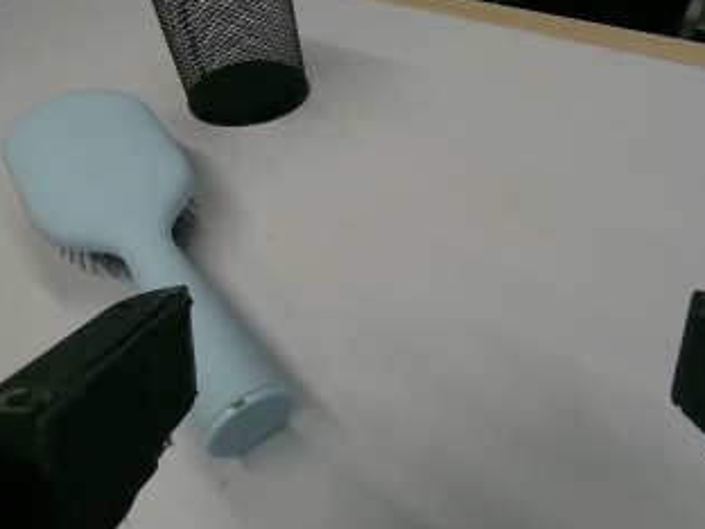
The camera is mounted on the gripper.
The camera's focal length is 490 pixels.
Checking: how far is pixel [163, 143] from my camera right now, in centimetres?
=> Approx. 24.5 centimeters
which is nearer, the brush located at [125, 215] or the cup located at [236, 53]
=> The brush
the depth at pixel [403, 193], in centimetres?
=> Approx. 25.9 centimeters
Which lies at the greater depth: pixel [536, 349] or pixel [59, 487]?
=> Pixel [536, 349]
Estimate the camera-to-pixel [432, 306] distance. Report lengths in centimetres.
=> Approx. 20.5 centimeters
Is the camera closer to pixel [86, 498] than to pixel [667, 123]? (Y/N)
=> Y
